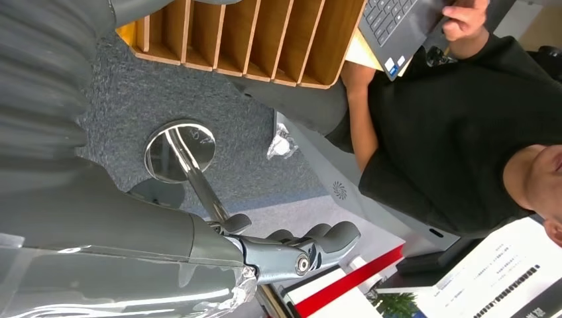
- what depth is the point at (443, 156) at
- 619 mm.
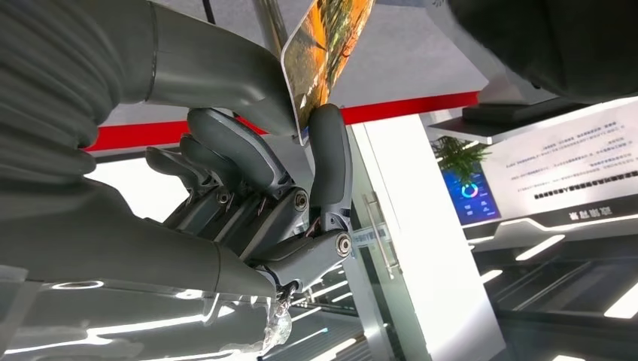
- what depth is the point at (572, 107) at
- 750 mm.
